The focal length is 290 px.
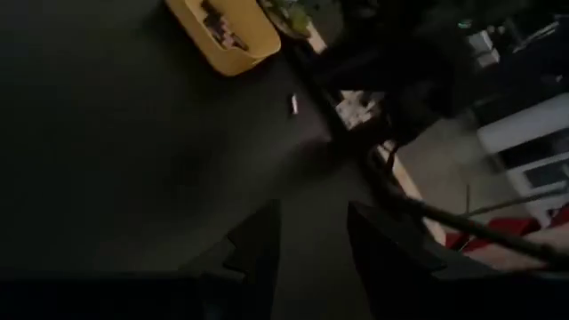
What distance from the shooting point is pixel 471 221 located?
51.6 cm

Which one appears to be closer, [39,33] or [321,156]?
[39,33]

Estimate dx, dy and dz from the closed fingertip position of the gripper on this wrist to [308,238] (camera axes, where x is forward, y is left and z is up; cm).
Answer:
(27.2, -2.0, -8.2)

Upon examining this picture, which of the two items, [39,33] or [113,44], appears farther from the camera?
[113,44]

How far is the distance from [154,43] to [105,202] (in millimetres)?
200

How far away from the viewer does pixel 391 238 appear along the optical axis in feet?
0.239

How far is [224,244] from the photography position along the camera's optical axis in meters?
0.071

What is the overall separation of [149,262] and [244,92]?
0.838ft

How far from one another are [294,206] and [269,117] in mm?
136

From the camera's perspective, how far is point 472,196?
3.368 m

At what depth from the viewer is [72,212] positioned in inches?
8.52

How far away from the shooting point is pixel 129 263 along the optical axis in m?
0.229

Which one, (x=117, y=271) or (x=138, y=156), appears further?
(x=138, y=156)

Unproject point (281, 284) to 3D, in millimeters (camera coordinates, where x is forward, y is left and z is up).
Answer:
(323, 6, -137)

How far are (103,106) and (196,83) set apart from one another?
116 millimetres

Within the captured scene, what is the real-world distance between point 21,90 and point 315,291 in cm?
35.0

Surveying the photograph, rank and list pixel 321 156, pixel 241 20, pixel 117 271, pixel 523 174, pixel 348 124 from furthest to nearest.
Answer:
pixel 523 174, pixel 348 124, pixel 321 156, pixel 241 20, pixel 117 271

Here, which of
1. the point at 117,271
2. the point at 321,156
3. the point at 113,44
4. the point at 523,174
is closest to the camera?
the point at 117,271

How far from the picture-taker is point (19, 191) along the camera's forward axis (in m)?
0.201

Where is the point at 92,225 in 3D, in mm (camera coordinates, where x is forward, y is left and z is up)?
(223, 151, -49)

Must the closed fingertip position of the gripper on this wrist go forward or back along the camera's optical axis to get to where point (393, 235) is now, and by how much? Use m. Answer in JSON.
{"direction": "back", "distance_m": 0.035}

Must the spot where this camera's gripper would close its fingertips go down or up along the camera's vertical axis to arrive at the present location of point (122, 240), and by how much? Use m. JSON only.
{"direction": "down", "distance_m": 0.044}

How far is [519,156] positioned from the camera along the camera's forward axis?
448.8 centimetres

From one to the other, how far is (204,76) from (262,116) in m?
0.096

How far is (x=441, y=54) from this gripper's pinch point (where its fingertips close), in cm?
17.8

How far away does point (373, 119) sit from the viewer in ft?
1.786

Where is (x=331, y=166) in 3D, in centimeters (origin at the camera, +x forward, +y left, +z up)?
(48.8, -7.6, -0.7)
